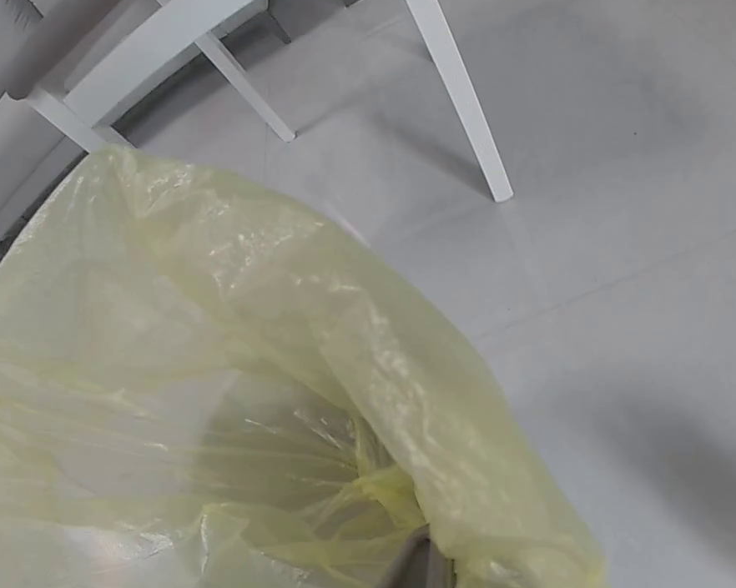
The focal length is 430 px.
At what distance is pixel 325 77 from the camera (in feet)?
2.997

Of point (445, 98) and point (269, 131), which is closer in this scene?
point (445, 98)

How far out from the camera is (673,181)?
1.378 ft

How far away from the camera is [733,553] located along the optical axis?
249 millimetres

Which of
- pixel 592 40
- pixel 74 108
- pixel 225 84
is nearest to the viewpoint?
pixel 74 108

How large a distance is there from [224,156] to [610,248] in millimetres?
850

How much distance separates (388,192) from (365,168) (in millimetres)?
80

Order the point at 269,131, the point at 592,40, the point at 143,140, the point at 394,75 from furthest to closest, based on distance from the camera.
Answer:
the point at 143,140 → the point at 269,131 → the point at 394,75 → the point at 592,40

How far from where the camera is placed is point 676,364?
0.344m

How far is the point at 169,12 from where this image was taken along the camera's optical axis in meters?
0.311

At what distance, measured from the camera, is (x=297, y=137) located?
846mm

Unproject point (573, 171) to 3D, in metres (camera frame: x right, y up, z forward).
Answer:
(0.254, 0.157, 0.496)

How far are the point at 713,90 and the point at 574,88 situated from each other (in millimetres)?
201

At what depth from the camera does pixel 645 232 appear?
414 millimetres

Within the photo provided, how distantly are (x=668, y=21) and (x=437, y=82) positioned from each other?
410 mm

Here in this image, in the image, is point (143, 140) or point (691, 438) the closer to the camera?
point (691, 438)

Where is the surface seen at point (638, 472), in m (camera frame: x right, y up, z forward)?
(0.239, -0.164, 0.325)

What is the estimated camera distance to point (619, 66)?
53.4 cm

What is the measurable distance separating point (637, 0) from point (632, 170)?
41.7 cm

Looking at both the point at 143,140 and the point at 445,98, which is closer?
the point at 445,98

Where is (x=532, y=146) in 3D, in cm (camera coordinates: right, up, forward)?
(21.9, 20.3, 54.5)

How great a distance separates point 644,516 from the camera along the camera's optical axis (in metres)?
0.306

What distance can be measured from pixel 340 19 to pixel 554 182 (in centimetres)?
84.7
